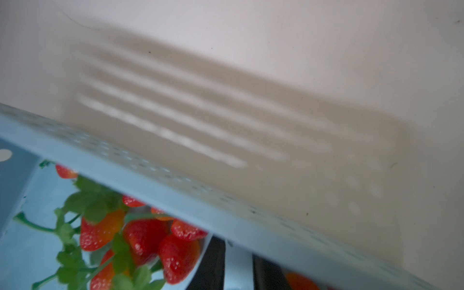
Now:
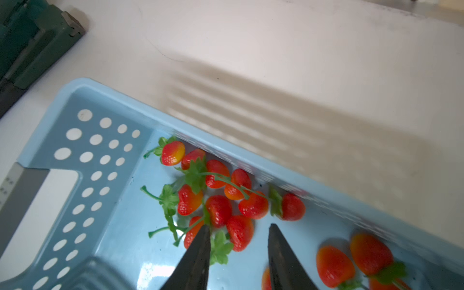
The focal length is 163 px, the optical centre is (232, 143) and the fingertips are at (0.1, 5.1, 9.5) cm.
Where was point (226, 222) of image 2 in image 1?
[156, 248]
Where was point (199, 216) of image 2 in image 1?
[114, 250]
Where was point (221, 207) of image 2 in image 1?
[144, 234]
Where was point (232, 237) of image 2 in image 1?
[164, 268]
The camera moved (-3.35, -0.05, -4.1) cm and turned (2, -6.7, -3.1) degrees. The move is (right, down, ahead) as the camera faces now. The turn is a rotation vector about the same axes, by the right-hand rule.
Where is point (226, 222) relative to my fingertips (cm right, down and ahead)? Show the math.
Same point in image 1: (156, 248)
Lens distortion: small
Corrected for the turn = (156, 248) rotated by (-2, 6.7, 3.1) degrees = (171, 247)
Disparity in x = 171 - 226 = -55 px
Pixels from centre = 171 - 232 = -61 px
Depth = (focal length * move right - pixels from centre * move ahead) / disparity = (163 * (-3.35) - (-61) * (-4.1)) / (-55) = (-546.05 - 250.1) / (-55) = -796.15 / (-55) = 14.5 cm
Right of the camera: about -0.5 cm
Down from the camera: about 6.6 cm
From the fingertips = (right, down, depth) - fingertips = (-0.5, 6.6, 14.5) - (0.1, 5.1, 9.5) = (-0.6, 1.5, 5.0) cm
If I closed now, would that point be between the fingertips? no
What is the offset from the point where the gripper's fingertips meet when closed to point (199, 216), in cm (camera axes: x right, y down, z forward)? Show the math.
Same point in image 1: (114, 250)
Lens distortion: small
Corrected for the turn = (114, 250) rotated by (-2, 6.7, 3.1) degrees = (133, 244)
Disparity in x = 133 - 199 = -66 px
Pixels from centre = 133 - 232 = -99 px
Depth = (focal length * move right - pixels from centre * move ahead) / disparity = (163 * (-3.35) - (-99) * (-4.1)) / (-66) = (-546.05 - 405.9) / (-66) = -951.95 / (-66) = 14.4 cm
Right of the camera: about -2.9 cm
Down from the camera: about 6.0 cm
From the fingertips = (right, down, depth) - fingertips = (-2.9, 6.0, 14.4) - (0.1, 5.1, 9.5) = (-3.0, 0.9, 4.9) cm
If I closed now, would that point be between the fingertips? no
